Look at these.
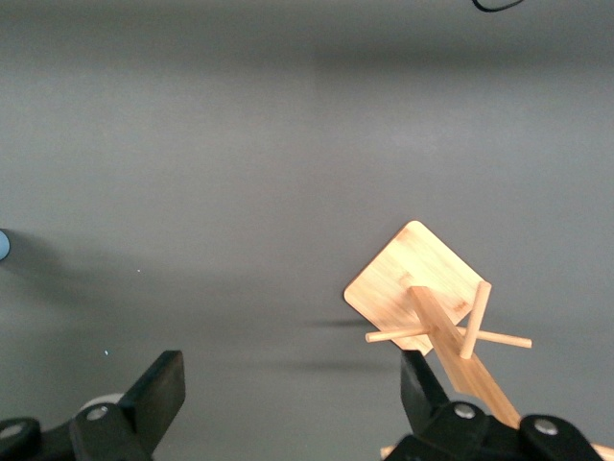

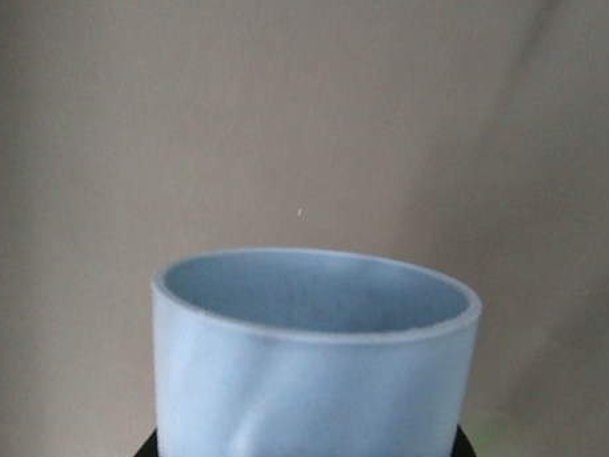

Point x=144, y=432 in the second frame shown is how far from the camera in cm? 84.1 cm
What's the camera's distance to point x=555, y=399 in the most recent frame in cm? 68.5 cm
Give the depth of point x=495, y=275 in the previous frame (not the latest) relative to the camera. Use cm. 55.1 cm
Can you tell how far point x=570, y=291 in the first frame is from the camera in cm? 54.6 cm
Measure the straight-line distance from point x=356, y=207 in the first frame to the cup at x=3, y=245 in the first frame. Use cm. 56.7 cm
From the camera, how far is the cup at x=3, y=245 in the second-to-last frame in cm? 59.2 cm
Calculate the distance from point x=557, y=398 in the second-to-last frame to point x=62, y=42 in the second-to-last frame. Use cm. 92.7 cm
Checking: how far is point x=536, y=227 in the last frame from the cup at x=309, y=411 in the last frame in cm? 51.9 cm
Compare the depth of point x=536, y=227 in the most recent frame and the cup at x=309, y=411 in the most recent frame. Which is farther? point x=536, y=227 in the most recent frame
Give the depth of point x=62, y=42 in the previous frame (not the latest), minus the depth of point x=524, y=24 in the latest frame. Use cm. 10.3 cm
